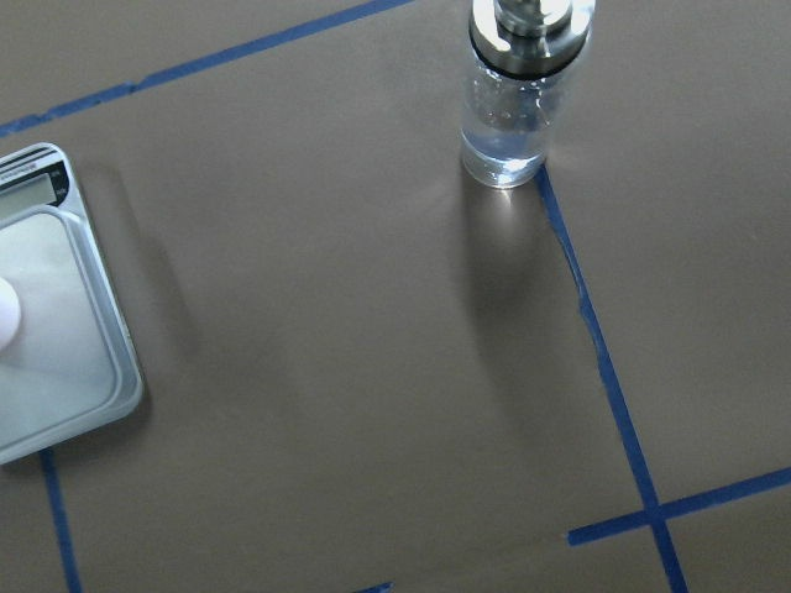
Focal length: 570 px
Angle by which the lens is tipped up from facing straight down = 8 deg
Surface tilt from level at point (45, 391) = 2 deg
